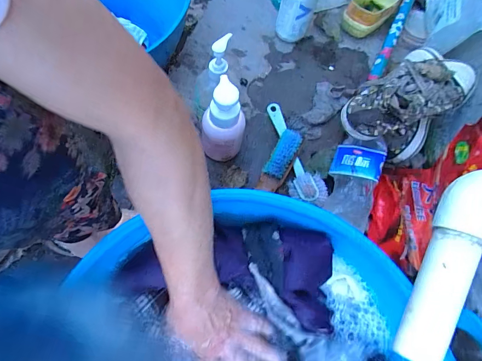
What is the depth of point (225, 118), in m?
0.463
